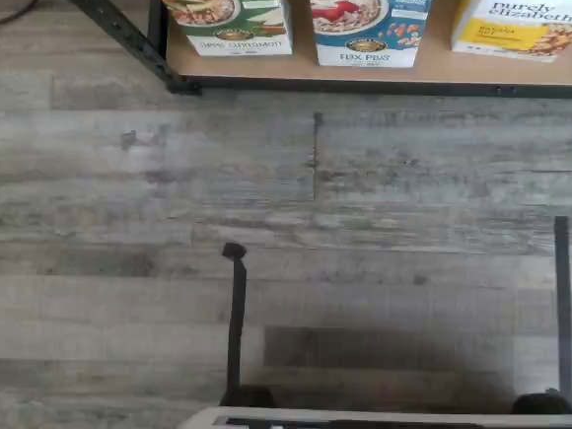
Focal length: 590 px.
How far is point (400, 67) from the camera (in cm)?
77.9
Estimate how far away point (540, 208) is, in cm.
84.2
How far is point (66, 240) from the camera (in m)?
0.885
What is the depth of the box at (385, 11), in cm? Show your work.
True size: about 12.3 cm
Endpoints: (312, 11), (428, 11)
Apparent size = 428 - 312 = 116 px
Depth = focal length * true size / apparent size = 590 * 12.3 / 116 = 62.6 cm
